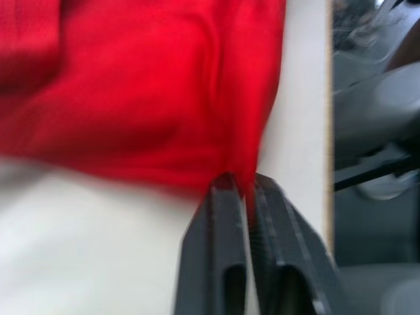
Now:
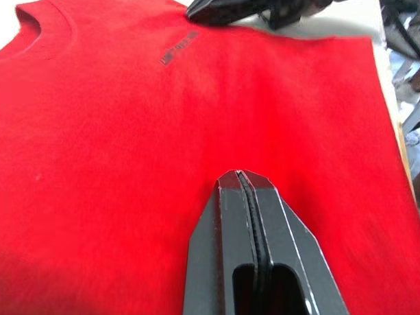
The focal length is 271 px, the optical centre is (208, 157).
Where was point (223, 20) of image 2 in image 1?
out of view
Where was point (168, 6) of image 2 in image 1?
out of view
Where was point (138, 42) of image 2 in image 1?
out of view
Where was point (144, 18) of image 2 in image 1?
out of view
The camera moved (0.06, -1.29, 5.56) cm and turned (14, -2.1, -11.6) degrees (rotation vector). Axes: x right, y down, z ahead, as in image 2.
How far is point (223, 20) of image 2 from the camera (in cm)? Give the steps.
Same point in image 1: out of view, so can't triangulate
Depth ≈ 19.6 cm
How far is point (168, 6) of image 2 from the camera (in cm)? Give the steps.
Same point in image 1: out of view, so can't triangulate
Depth ≈ 18.8 cm
